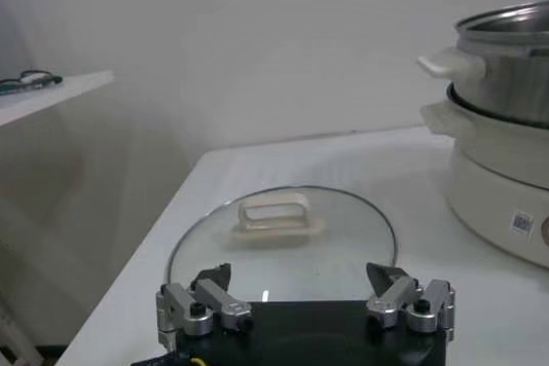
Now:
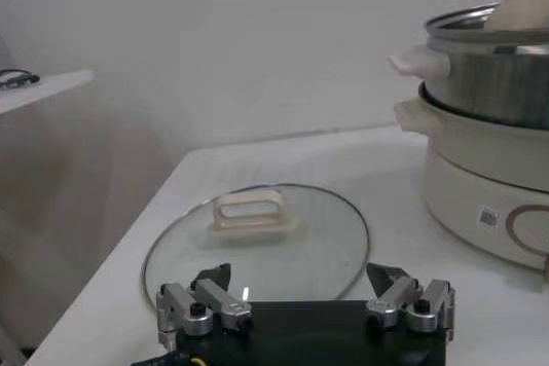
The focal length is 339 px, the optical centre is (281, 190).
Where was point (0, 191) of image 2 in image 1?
[18, 190]
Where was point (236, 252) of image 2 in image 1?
[260, 254]
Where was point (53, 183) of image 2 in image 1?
[70, 183]
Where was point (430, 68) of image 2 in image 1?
[463, 70]
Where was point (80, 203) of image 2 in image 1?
[96, 202]
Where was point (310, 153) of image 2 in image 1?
[329, 155]
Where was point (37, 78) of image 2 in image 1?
[60, 79]
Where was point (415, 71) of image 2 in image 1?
[448, 73]
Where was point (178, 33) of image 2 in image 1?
[197, 34]
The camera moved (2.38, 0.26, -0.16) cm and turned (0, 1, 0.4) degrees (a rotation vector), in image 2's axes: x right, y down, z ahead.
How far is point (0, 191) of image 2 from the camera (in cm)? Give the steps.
In image 1: (18, 190)
Lens distortion: small
Without the rotation = (18, 190) rotated by (0, -1, -0.4) degrees = (8, 192)
Disparity in x = 8 - 0 = 8 px, too small to triangulate
Depth ≈ 87.1 cm
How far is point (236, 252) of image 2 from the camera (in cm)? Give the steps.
In image 1: (260, 254)
Lens distortion: small
Without the rotation = (260, 254) rotated by (0, -1, -0.4) degrees = (255, 254)
Disparity in x = 255 - 236 = 19 px
Pixels from centre = 255 - 281 = -26 px
Depth = (focal length × move right - pixels from centre × move ahead) / disparity = (339 × 2.38 - (-26) × (-0.16)) / 19 = (806.82 - 4.16) / 19 = 802.66 / 19 = 42.2 cm
